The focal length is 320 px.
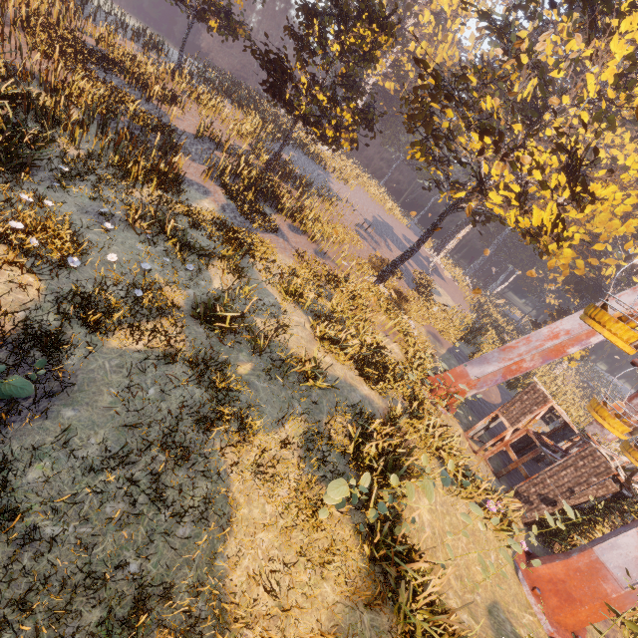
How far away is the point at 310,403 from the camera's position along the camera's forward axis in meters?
9.83

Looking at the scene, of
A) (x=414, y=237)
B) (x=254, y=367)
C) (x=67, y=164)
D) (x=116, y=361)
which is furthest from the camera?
(x=414, y=237)

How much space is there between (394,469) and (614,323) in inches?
287

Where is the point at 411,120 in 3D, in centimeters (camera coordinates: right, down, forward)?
(517, -1115, 1789)

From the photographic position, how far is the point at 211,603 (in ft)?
17.1

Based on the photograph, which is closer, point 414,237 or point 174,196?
point 174,196

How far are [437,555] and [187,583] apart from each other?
22.7 ft

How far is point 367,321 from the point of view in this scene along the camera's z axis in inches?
615

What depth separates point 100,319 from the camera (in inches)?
295

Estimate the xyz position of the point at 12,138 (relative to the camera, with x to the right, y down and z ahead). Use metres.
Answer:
(-9.28, -5.48, 9.66)

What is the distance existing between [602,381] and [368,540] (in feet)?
317

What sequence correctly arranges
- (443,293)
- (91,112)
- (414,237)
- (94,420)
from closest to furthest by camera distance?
(94,420)
(91,112)
(443,293)
(414,237)

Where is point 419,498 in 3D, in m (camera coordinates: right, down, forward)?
(3.12, 5.60, 9.92)

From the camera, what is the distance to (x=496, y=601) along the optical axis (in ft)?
29.5

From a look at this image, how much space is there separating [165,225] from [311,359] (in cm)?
677

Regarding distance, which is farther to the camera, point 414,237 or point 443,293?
point 414,237

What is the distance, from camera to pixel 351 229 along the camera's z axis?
90.9 ft

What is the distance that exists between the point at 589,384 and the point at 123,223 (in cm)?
7596

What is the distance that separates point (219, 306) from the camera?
33.0 ft

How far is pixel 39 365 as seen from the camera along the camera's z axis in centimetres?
446

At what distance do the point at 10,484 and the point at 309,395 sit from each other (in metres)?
6.41

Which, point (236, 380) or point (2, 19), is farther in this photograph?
point (2, 19)

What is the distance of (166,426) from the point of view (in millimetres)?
6902
